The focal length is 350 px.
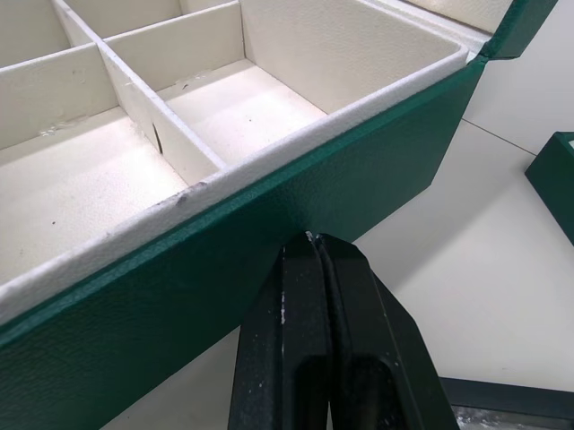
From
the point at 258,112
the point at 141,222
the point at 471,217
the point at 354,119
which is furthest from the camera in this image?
the point at 258,112

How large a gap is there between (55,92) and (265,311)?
0.159m

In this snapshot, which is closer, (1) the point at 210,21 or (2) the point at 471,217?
(2) the point at 471,217

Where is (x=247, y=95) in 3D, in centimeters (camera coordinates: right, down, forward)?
(-2.2, -6.6, 19.4)

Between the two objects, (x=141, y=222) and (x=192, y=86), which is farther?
(x=192, y=86)

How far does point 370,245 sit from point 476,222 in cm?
4.8

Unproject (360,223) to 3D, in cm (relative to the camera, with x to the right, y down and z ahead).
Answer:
(2.7, 0.3, 12.7)

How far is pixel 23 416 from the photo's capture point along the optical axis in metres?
0.075

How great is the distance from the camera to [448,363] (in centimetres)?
10.9

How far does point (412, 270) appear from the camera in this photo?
128mm

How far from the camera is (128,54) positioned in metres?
0.173

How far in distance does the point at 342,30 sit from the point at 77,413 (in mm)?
160

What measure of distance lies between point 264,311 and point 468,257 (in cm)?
10.1

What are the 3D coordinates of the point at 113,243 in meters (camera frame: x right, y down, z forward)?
(-0.032, 0.005, 0.064)

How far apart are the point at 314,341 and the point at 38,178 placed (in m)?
0.158

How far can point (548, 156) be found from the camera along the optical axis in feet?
0.496

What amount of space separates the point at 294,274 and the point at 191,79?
0.168 metres

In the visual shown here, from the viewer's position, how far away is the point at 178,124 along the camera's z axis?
11.7cm

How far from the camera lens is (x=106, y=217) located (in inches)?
5.68

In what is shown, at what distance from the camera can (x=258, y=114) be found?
0.184 meters

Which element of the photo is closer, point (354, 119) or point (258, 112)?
point (354, 119)

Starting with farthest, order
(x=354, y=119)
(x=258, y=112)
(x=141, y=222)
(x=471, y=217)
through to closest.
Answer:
1. (x=258, y=112)
2. (x=471, y=217)
3. (x=354, y=119)
4. (x=141, y=222)

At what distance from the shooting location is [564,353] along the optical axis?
11.2 cm
